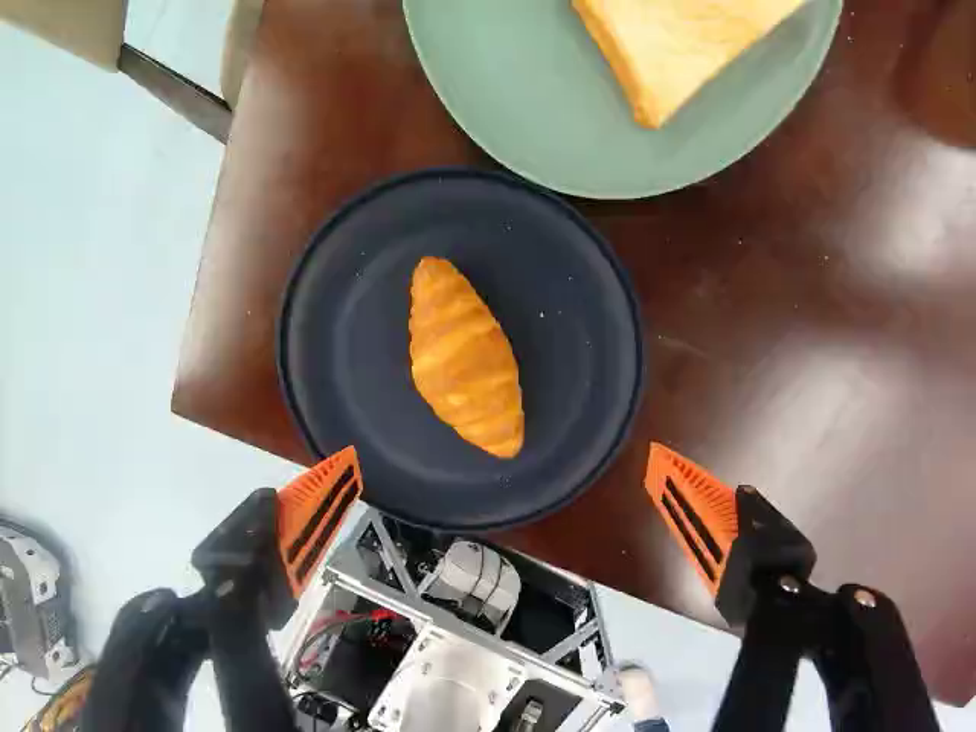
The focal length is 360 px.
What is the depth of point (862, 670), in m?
0.083
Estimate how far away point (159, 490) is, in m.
1.107
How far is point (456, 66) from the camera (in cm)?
21.4
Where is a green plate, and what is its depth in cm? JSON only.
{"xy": [513, 67], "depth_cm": 21.2}
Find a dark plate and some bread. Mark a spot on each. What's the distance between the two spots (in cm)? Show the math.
Dark plate: pixel (543, 270), depth ≈ 24.3 cm
Bread: pixel (462, 359), depth ≈ 22.0 cm
Difference in the image plane ≈ 7.9 cm
Depth difference = 24.3 − 22.0 = 2.3 cm
Straight-line distance = √(difference in the image plane² + depth difference²) = √(7.9² + 2.3²) = 8.2 cm
